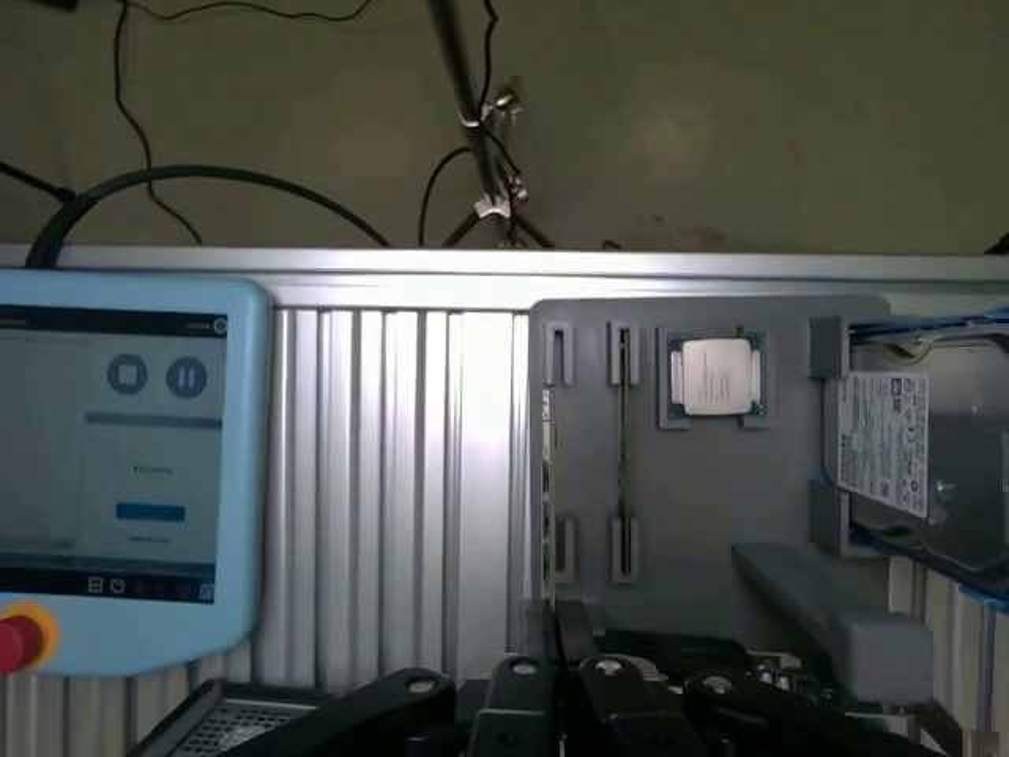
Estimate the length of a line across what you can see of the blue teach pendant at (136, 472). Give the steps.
True span: about 22.3 cm
Edges: (136, 275), (136, 672)
Apparent span = 672 - 275 = 397 px
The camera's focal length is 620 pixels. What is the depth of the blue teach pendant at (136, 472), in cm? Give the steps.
Distance = focal length * true span / apparent span = 620 * 22.3 / 397 = 34.8 cm
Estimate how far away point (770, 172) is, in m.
1.197
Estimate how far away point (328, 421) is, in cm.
37.7
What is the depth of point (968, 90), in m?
1.183
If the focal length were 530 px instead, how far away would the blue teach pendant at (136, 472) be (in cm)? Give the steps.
Distance = focal length * true span / apparent span = 530 * 22.3 / 397 = 29.8 cm
